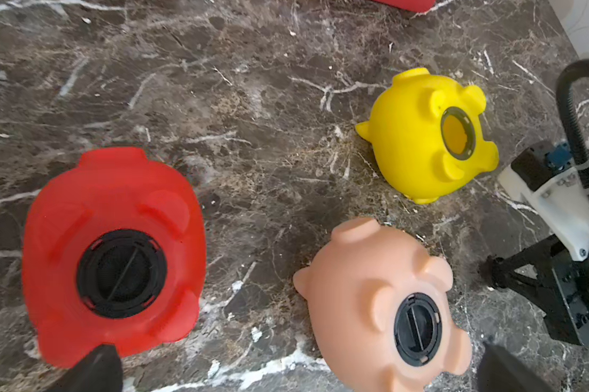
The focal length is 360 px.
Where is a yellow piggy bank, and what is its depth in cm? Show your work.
Location: (422, 130)
Edge pixels: (376, 159), (485, 100)
Apparent size = sqrt((485 - 376)**2 + (159 - 100)**2) = 124 px
Physical size ~ 11.2 cm
Distance from the camera = focal length * physical size / apparent size = 360 * 11.2 / 124 = 32.5 cm
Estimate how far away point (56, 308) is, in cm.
17.9
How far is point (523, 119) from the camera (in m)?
0.514
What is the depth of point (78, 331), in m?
0.180
